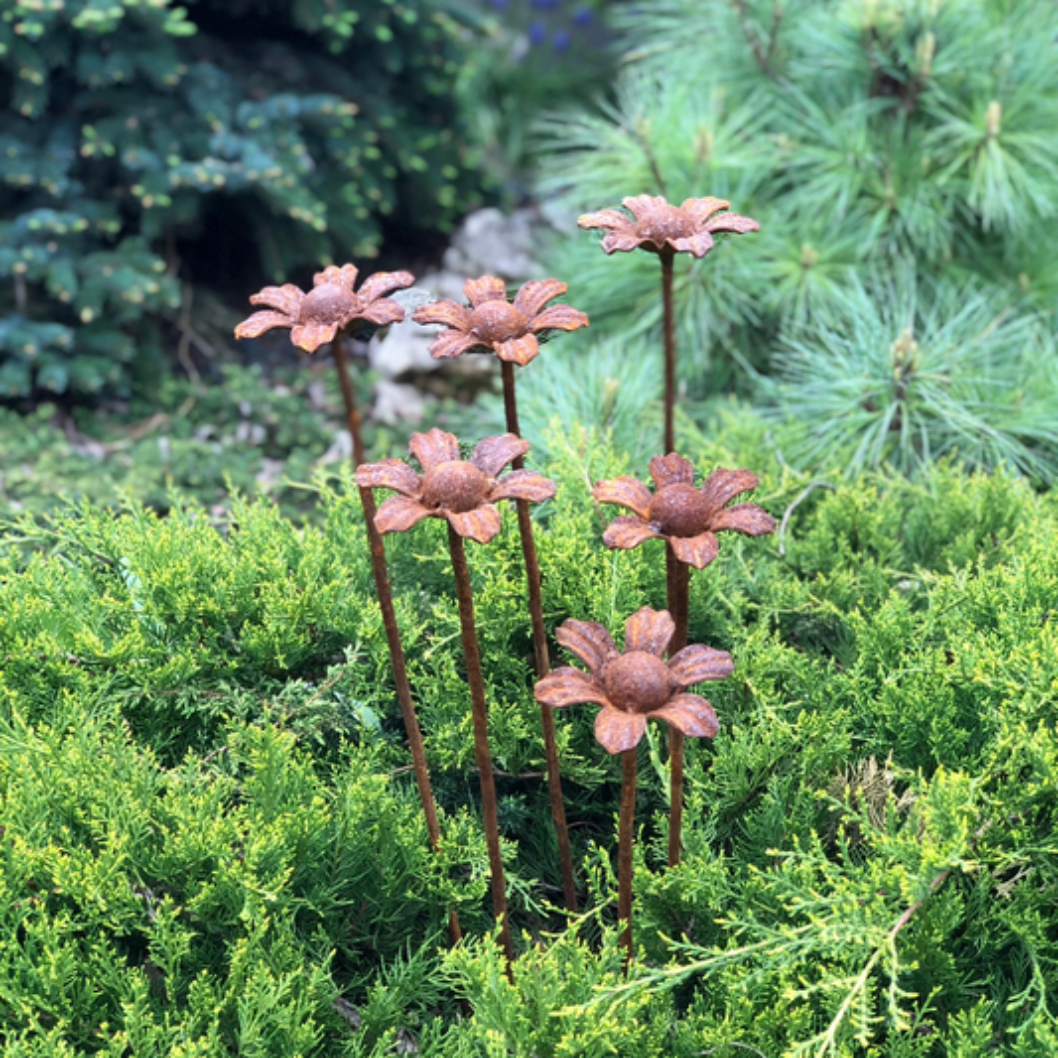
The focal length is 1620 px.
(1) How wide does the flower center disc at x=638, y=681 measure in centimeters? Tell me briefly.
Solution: That'd be about 3.5 cm.
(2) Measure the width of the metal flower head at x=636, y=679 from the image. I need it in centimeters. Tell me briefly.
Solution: Close to 9.3 cm.
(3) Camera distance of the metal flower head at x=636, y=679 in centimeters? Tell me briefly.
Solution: 82.8 cm or so.
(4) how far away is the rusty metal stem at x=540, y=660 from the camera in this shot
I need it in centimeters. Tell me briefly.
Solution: Estimated at 99.0 cm.
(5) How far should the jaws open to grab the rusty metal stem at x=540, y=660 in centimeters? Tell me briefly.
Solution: I'd estimate 0.7 cm.
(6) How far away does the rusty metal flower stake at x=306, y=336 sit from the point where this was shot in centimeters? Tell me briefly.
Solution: That's 88.9 cm.
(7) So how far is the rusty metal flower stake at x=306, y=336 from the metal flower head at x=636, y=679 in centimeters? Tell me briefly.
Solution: My estimate is 26.2 cm.
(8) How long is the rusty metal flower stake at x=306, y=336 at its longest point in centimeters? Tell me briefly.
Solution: Best guess, 38.2 cm.
